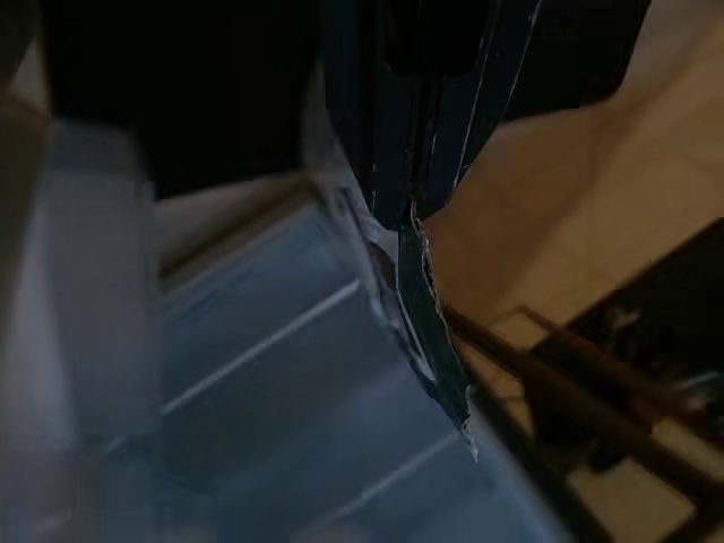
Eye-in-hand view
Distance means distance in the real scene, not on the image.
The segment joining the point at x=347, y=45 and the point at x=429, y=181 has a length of 3.1 cm.
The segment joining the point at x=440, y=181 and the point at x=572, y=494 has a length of 41.7 cm.
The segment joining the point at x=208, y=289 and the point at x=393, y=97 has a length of 76.7 cm.
